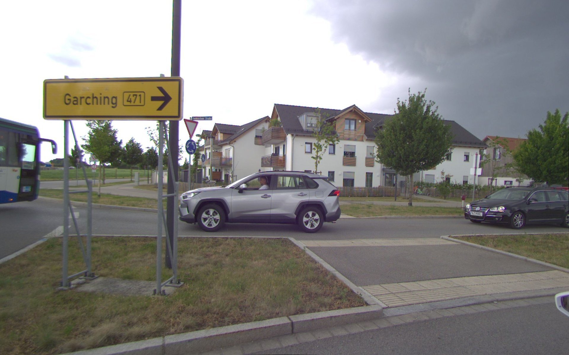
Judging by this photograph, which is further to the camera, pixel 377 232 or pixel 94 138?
pixel 94 138

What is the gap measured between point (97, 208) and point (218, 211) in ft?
19.7

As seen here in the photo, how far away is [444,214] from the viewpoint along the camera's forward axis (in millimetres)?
12864

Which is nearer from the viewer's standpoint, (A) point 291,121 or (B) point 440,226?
(B) point 440,226

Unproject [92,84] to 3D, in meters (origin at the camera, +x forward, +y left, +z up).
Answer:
(3.29, 2.19, 1.03)

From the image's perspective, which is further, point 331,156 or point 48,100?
point 331,156

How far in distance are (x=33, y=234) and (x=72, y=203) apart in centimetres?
655

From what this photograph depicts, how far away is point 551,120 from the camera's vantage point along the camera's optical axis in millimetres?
21164

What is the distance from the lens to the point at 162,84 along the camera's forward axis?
3.18 metres

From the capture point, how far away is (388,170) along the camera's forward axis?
34.1 m

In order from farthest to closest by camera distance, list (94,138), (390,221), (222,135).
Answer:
(222,135) → (94,138) → (390,221)

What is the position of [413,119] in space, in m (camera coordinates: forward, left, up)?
(17.13, -7.43, 3.43)

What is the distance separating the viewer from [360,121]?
3294 cm

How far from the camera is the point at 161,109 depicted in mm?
3174

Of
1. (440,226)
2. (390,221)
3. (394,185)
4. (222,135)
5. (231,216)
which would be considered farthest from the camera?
(222,135)

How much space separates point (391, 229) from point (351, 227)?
3.96 feet

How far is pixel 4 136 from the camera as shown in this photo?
9.98ft

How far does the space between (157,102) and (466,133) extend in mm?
43774

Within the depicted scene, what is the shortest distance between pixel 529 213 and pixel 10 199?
58.7 ft

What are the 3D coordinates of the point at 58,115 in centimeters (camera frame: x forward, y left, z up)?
(337, 264, 71)

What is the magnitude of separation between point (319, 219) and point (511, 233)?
5.23 meters

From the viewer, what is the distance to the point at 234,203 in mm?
7670

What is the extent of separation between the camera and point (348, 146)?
3270 centimetres
